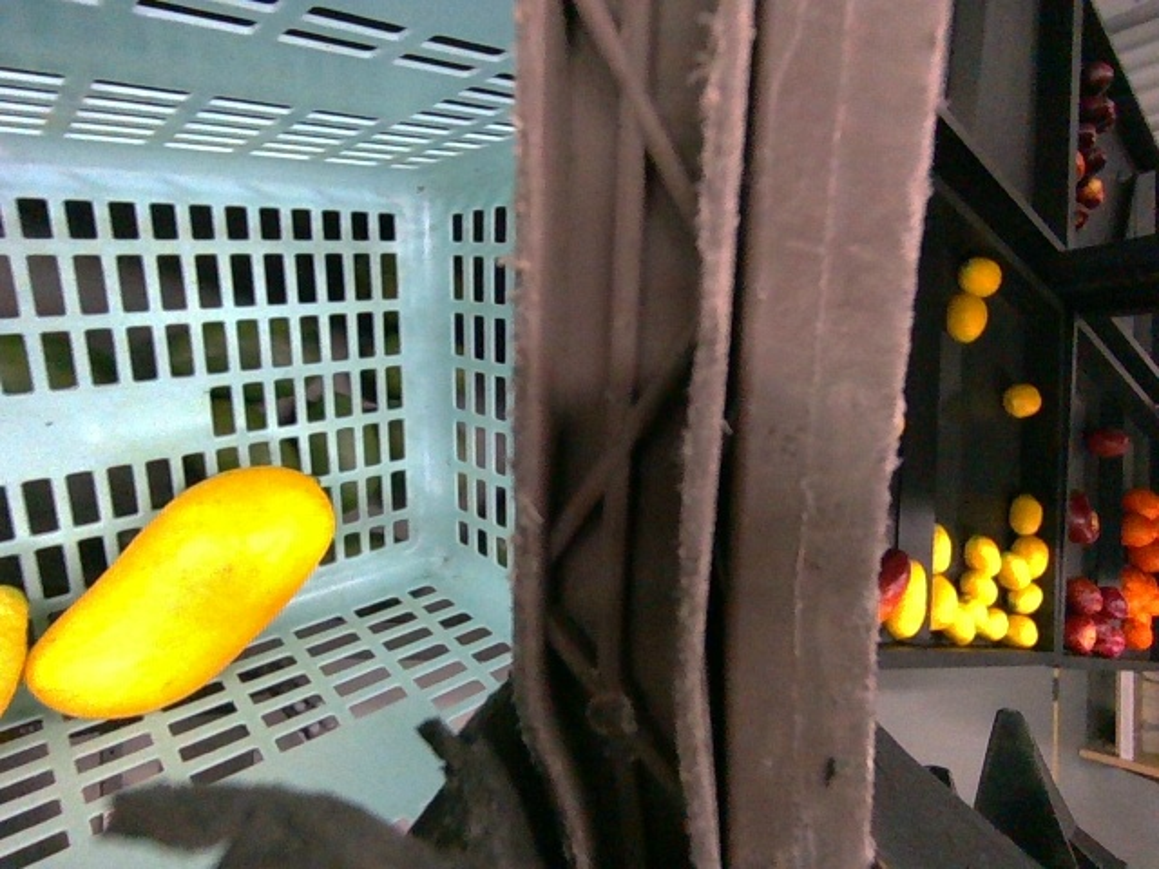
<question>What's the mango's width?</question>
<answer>About 6 centimeters</answer>
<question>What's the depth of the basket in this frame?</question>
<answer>About 30 centimeters</answer>
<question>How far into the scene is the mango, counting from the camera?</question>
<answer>About 26 centimeters</answer>
